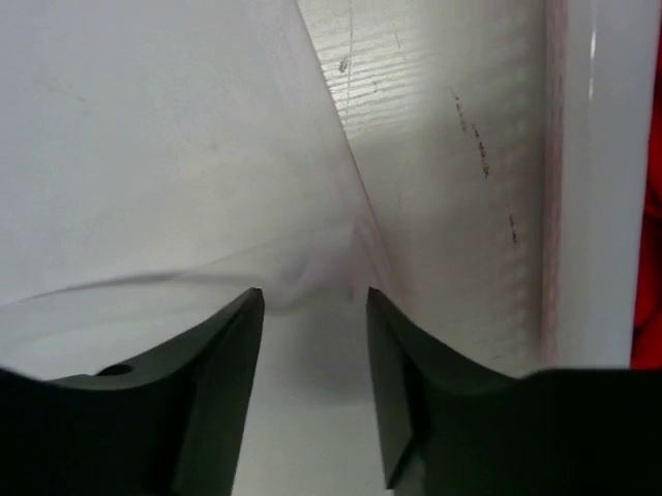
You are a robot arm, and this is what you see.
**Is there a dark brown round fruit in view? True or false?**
false

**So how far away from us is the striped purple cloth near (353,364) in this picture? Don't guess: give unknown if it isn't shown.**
unknown

